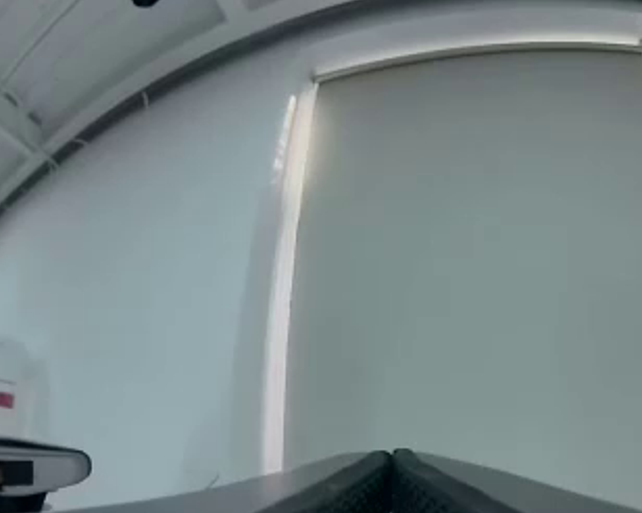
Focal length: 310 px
Q1. I'm trying to tell which is farther from the camera, the spot at pixel (215, 401) or the spot at pixel (499, 53).
A1. the spot at pixel (499, 53)

Q2. What's the distance to the spot at pixel (515, 345) from the camera position? Round it.
A2. approx. 24 inches

Q3. what depth is the spot at pixel (434, 380) at
Round it.
A3. approx. 26 inches

Q4. By how much does the camera's distance to the spot at pixel (186, 82) exceed its distance to the spot at pixel (461, 99)? Round it.
A4. approx. 26 inches

